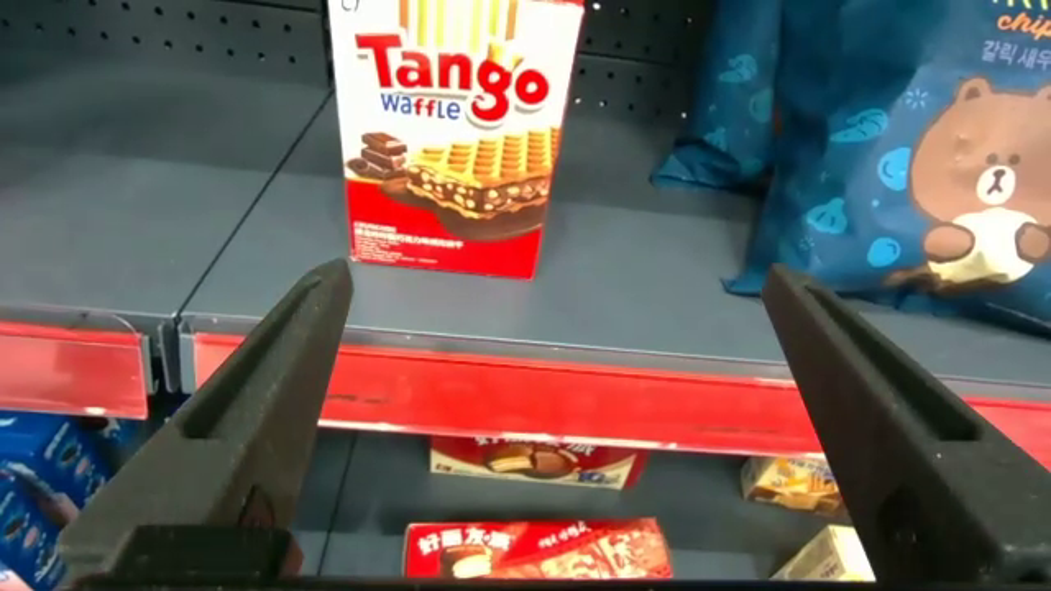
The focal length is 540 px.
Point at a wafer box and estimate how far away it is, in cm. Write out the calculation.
Location: (457, 133)
Edge pixels: (340, 139), (560, 139)
Apparent size = 560 − 340 = 220 px
Real size ≈ 9.6 cm
Distance from the camera = focal length × real size ÷ apparent size = 540 × 9.6 ÷ 220 = 23.6 cm
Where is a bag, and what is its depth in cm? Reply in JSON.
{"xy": [889, 133], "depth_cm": 25.9}
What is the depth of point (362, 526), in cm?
63.6
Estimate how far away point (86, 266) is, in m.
0.254
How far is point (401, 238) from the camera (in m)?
0.269
